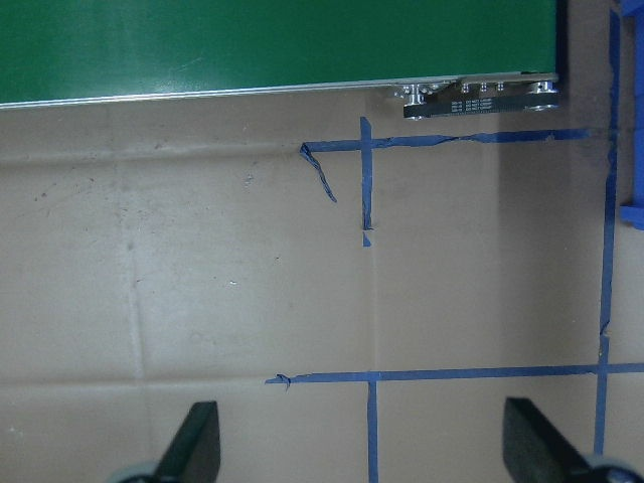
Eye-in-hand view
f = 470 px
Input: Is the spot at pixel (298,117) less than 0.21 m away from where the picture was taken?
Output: no
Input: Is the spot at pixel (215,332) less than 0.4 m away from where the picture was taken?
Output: no
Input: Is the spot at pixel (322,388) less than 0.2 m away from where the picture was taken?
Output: no
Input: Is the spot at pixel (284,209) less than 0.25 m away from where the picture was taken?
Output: no
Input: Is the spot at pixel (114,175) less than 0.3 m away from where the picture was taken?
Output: no
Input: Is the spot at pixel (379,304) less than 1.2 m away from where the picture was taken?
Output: yes
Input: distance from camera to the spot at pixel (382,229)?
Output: 0.472 m
